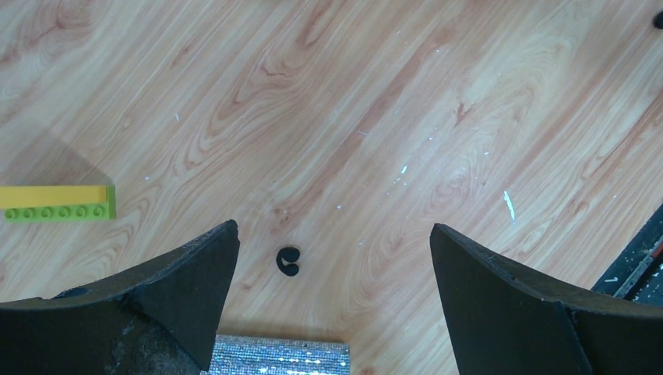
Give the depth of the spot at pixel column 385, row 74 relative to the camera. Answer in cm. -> 31.6 cm
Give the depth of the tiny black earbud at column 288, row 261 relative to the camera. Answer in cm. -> 31.2 cm
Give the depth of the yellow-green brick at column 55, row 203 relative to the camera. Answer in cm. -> 26.8 cm
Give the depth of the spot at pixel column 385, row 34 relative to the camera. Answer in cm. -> 31.5 cm
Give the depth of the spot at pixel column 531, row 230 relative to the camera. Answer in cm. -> 31.9 cm
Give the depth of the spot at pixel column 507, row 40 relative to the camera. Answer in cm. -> 31.5 cm
